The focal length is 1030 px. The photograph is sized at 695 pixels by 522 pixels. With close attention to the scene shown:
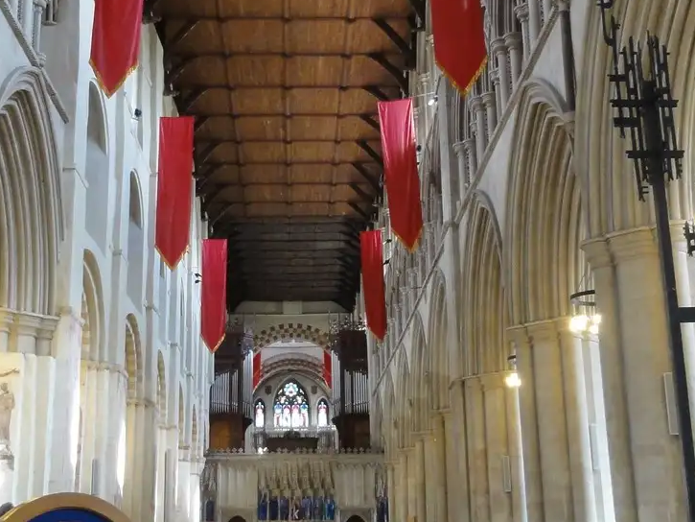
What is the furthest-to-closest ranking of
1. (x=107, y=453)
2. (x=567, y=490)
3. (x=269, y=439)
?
(x=269, y=439) → (x=107, y=453) → (x=567, y=490)

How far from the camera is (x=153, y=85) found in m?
22.9

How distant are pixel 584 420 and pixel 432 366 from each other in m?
9.16

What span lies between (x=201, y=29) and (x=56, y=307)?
11.7 m

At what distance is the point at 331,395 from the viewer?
143 ft

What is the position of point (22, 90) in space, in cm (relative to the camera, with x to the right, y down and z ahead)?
(-419, -219, 1317)

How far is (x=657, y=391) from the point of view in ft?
34.1

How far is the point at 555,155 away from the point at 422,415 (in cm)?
1203

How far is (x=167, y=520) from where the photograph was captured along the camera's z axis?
24.7 metres

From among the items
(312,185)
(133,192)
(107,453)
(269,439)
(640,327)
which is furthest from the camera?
(269,439)

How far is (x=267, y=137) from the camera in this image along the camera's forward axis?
29882 millimetres

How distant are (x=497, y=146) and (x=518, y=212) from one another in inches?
68.8

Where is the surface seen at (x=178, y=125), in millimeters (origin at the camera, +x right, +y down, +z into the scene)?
(-3297, -2644, 20033)

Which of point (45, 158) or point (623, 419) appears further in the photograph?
point (45, 158)

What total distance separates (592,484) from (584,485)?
0.38ft

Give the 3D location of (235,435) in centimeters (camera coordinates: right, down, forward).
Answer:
(-415, 641, 3801)

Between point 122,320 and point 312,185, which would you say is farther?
point 312,185

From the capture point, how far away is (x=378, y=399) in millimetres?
33712

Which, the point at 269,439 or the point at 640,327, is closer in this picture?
the point at 640,327

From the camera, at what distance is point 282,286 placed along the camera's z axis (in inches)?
1656

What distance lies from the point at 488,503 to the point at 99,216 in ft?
26.6

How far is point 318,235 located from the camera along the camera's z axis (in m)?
37.4

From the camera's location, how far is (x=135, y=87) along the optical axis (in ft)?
68.0
